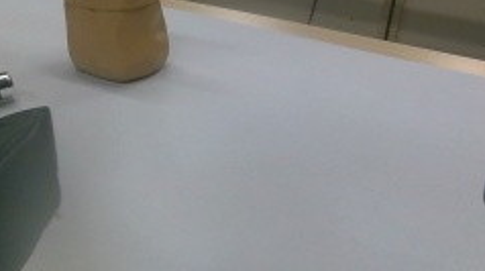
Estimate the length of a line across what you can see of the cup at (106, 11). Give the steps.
Actual size: about 7.4 cm
Endpoints: (66, 11), (162, 11)
Size in the image = 162 - 66 = 96 px
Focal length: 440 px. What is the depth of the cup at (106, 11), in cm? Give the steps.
Distance from the camera = focal length * actual size / size in the image = 440 * 7.4 / 96 = 33.9 cm
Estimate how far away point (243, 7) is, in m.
1.678
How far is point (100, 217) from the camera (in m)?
0.224
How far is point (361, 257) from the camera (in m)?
0.208
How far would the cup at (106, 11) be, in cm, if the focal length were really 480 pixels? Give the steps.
Distance from the camera = focal length * actual size / size in the image = 480 * 7.4 / 96 = 37.0 cm
